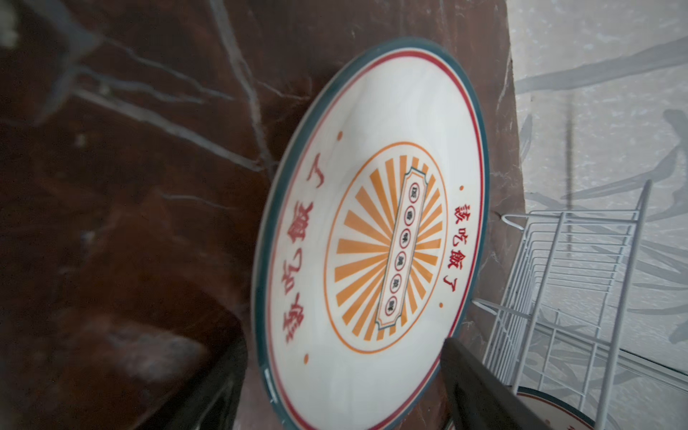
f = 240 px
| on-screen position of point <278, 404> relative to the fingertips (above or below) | Below |
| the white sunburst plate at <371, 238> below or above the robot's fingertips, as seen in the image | Above |
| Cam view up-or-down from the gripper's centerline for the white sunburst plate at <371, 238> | Up |
